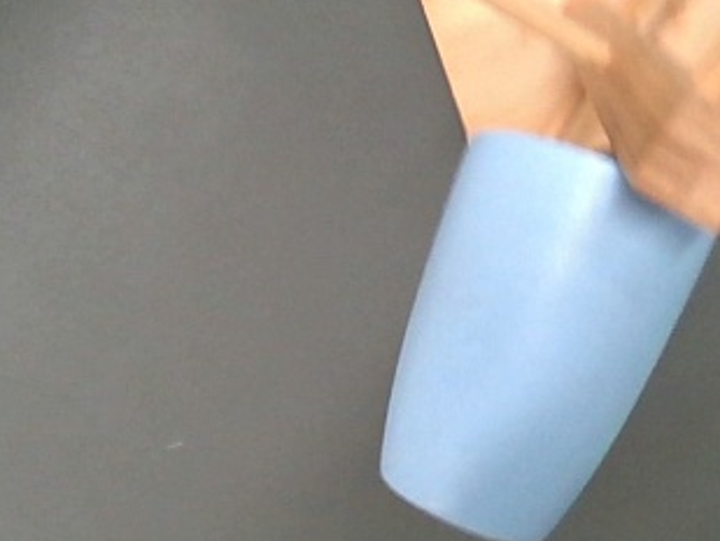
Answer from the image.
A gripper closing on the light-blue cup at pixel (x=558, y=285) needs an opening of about 7.1 cm.
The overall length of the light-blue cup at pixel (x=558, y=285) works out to 11.0 cm.
